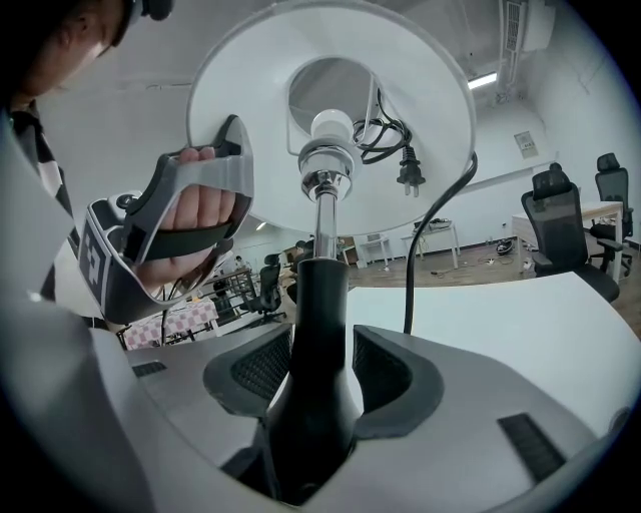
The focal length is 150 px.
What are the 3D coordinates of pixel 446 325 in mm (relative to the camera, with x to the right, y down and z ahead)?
(301, 179, 290)

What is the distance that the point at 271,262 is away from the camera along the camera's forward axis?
2.094m

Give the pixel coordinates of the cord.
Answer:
(410, 263)

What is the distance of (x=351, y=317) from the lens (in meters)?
0.503

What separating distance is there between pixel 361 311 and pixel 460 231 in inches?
155.22

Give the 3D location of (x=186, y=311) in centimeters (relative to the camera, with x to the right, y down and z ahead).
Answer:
(-136.5, 59.3, 116.3)

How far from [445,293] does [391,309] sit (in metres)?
0.200

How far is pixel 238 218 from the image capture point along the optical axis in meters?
0.133

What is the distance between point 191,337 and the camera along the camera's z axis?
1.737 metres

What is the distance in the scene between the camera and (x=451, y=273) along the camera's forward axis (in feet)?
6.708

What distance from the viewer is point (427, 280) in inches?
86.03

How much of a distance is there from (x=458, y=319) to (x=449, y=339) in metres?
0.082

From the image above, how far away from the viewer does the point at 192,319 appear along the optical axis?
113.4cm

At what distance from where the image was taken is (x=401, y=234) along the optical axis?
3966 millimetres

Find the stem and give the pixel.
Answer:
(323, 215)
